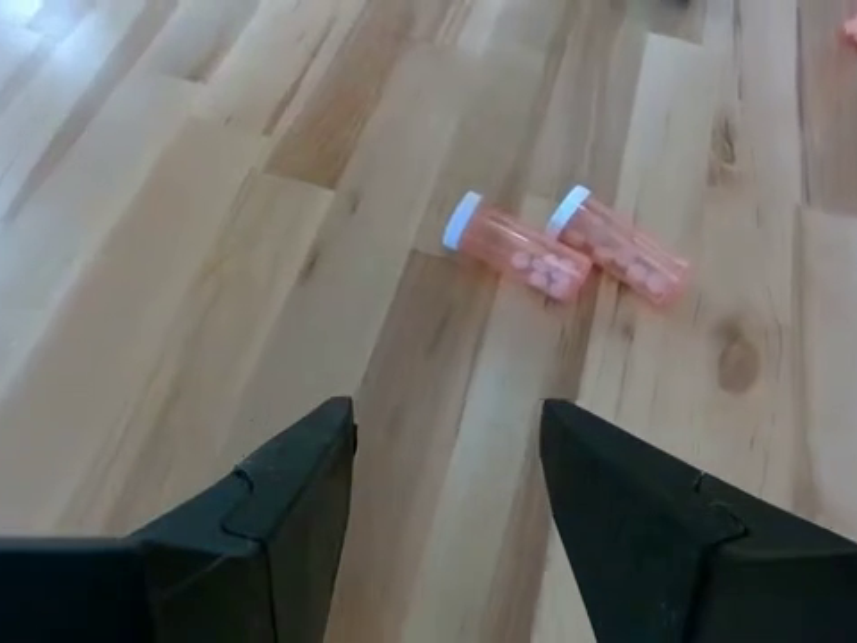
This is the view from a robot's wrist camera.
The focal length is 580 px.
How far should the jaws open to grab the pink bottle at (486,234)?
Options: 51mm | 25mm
25mm
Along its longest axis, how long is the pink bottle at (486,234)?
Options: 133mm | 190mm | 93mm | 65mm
65mm
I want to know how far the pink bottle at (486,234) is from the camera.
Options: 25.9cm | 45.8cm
25.9cm
